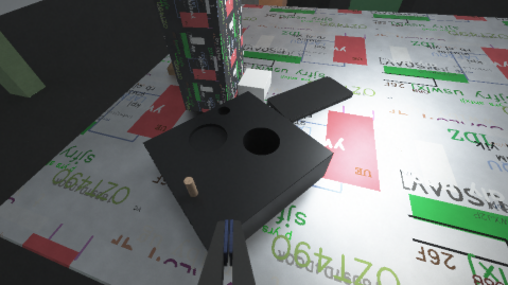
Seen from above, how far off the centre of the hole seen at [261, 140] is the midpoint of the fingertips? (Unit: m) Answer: ~0.135 metres
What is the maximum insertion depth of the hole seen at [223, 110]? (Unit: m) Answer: ~0.010 metres
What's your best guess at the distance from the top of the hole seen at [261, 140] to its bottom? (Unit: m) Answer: ~0.043 metres
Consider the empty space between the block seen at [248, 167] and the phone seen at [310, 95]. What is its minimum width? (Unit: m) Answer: ~0.032 metres
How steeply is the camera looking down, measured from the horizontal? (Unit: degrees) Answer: ~49°
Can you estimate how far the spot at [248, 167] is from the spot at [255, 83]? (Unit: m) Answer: ~0.194 metres
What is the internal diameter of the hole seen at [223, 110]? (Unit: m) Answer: ~0.018 metres
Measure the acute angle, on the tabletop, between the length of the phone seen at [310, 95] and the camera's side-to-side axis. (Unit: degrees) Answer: ~30°
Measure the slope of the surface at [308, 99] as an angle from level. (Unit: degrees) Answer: ~0°
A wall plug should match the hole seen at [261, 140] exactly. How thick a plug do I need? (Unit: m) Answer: ~0.045 metres
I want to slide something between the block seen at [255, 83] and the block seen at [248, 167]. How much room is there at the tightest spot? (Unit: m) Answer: ~0.039 metres
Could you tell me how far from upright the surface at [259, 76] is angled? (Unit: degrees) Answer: ~90°
